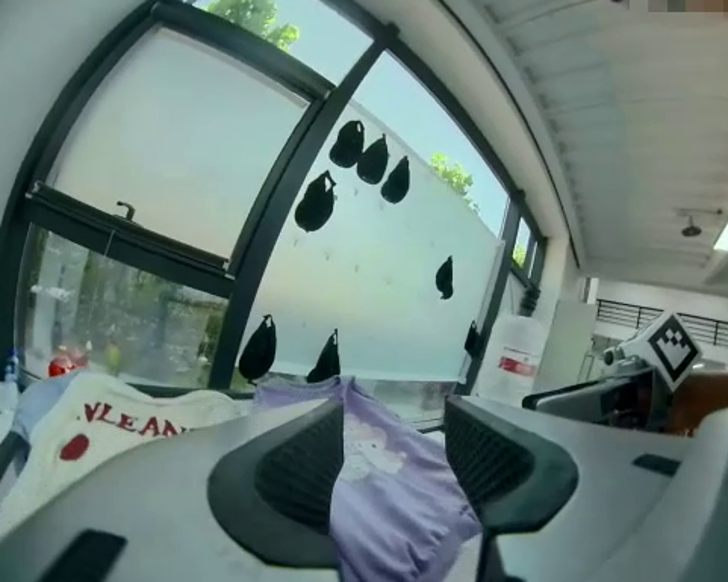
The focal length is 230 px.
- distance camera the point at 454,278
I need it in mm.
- Somewhere near 1443 millimetres.
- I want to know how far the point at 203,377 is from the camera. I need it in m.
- 0.760 metres, roughly.
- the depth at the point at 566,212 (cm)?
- That's 177.9 centimetres.
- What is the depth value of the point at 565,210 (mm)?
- I'd estimate 1768 millimetres.
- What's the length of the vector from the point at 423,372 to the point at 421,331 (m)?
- Looks like 0.308 metres.
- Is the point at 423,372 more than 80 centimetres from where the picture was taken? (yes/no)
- Yes
